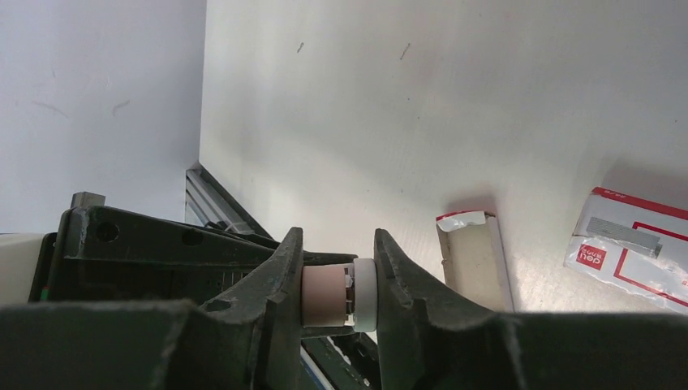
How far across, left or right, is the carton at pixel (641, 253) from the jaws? Right by 123 mm.
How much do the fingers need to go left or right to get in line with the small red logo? Right by 113 mm.
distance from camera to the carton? 142 mm.
